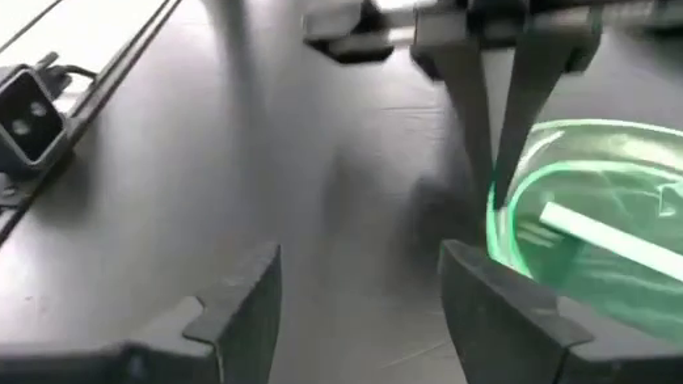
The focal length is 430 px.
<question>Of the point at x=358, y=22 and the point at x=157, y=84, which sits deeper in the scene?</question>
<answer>the point at x=157, y=84</answer>
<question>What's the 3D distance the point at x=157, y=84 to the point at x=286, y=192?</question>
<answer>158 mm</answer>
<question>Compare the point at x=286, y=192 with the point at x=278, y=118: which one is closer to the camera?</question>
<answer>the point at x=286, y=192</answer>
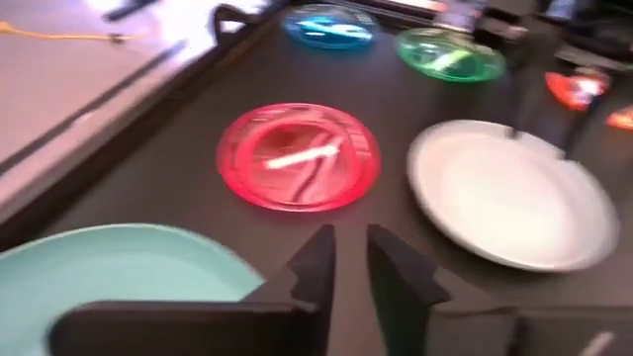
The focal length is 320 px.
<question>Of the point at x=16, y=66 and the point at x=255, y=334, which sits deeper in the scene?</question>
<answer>the point at x=16, y=66</answer>
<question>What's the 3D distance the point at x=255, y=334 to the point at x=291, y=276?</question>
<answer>32 mm</answer>
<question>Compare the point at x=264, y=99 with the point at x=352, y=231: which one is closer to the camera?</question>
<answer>the point at x=352, y=231</answer>
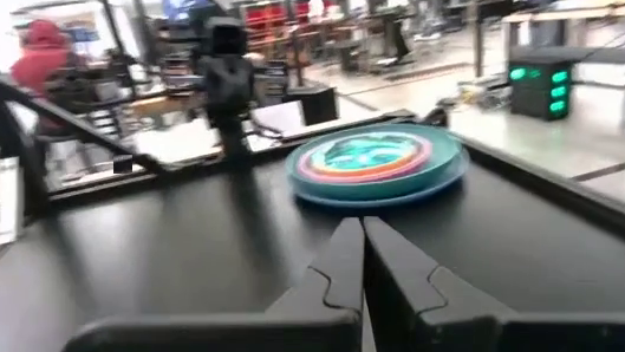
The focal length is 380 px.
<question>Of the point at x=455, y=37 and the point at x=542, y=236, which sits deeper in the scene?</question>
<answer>the point at x=455, y=37</answer>
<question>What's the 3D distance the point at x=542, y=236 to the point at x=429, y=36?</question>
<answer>4928 mm</answer>
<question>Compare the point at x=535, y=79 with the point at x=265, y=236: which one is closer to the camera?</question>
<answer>the point at x=265, y=236</answer>
